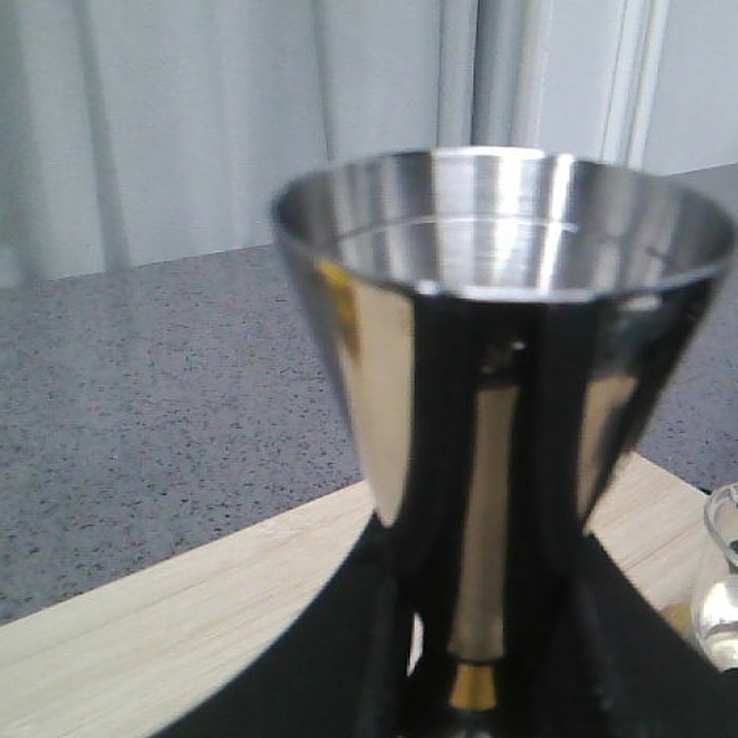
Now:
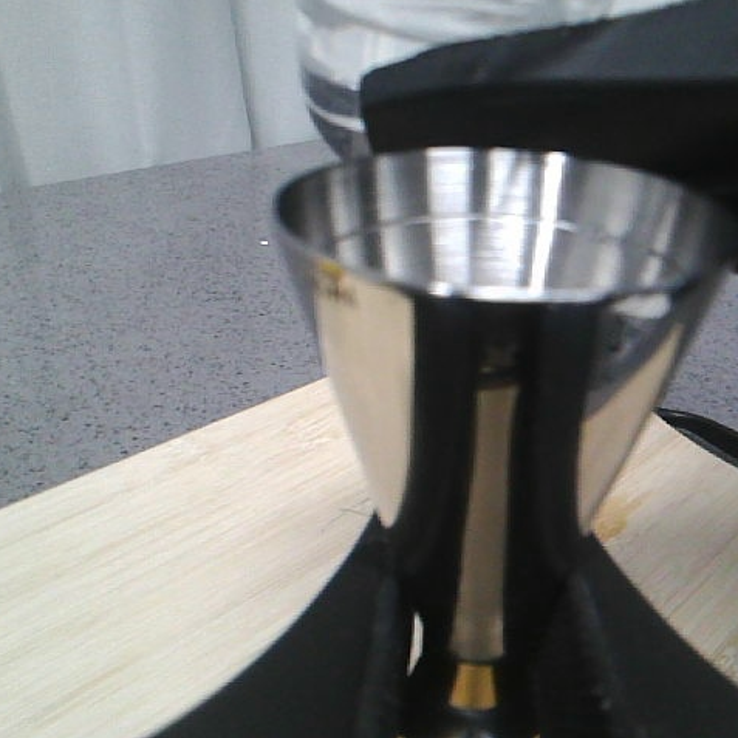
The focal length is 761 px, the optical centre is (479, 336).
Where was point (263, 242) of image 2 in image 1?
hidden
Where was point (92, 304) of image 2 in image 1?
[188, 381]
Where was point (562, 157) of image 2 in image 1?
moved
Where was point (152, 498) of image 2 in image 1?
[248, 578]
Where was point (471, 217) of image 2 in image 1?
moved
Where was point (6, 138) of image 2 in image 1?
[114, 222]
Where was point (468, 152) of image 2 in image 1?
moved
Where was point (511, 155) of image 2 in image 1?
moved
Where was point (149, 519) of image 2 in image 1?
[245, 599]
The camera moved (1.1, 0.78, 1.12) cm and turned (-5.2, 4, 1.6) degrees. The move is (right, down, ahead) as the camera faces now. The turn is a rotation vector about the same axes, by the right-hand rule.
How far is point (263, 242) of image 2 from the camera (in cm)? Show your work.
Same point in image 1: hidden, so can't triangulate
Depth: about 46.9 cm
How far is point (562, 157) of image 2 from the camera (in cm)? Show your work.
Same point in image 1: it moved, so can't triangulate
Depth: about 10.0 cm
